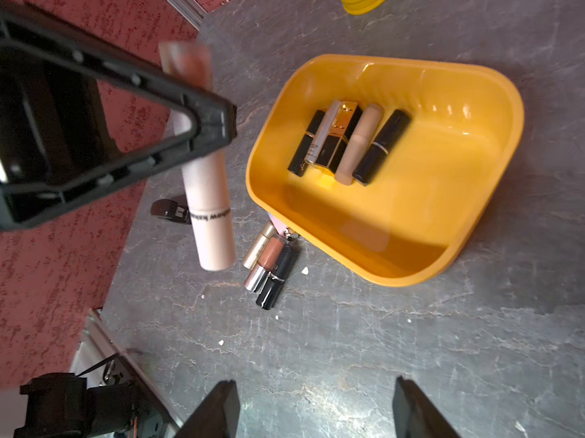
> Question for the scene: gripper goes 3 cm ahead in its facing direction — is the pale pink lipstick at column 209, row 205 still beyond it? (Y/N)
Y.
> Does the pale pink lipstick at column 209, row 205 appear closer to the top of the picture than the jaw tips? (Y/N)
Y.
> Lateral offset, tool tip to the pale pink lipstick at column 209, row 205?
Left by 48 mm.
